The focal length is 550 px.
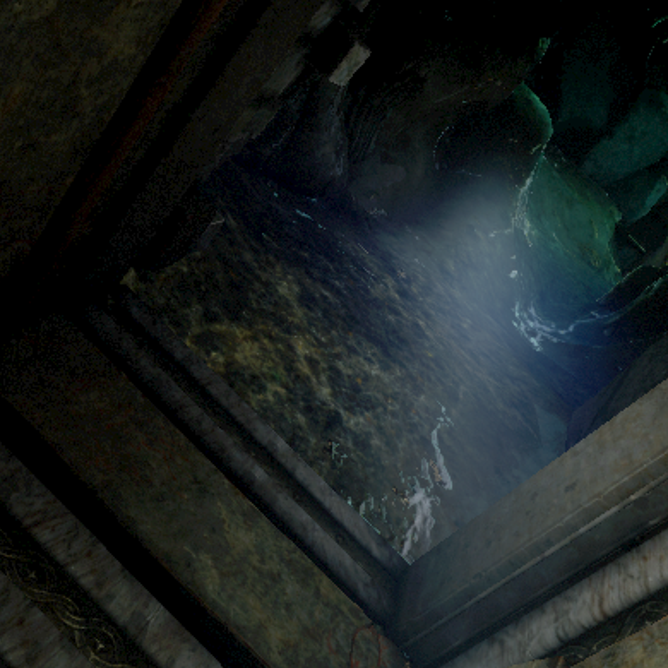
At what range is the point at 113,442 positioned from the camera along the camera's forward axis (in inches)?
102

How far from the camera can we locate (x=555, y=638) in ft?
7.35

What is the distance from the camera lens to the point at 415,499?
4081 millimetres

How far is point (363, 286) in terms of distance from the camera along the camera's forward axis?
6564 millimetres

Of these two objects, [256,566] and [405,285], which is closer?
[256,566]

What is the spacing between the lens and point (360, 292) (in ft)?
20.8

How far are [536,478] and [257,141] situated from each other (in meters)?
4.87

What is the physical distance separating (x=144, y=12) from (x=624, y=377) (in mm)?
7038

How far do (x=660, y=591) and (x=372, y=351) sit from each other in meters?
3.44

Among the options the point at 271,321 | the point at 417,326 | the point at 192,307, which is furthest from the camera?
the point at 417,326

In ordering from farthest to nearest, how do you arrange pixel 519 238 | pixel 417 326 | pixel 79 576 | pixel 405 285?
pixel 519 238, pixel 405 285, pixel 417 326, pixel 79 576

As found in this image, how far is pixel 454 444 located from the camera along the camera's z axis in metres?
5.11

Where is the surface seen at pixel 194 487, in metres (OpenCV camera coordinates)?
(-0.68, 0.73, 2.76)

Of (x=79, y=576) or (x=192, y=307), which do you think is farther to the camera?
(x=192, y=307)

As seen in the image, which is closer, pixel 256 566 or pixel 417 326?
pixel 256 566

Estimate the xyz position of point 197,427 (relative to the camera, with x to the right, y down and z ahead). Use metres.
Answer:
(-0.74, 0.49, 3.05)

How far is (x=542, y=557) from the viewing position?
8.36 feet

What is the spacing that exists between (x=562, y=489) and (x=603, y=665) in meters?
1.07

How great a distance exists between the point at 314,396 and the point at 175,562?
6.03ft

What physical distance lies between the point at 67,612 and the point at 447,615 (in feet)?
5.63

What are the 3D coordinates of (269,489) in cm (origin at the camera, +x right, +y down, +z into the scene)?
(-35, 83, 311)

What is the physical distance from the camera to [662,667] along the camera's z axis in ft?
4.97

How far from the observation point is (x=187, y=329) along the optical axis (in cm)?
370
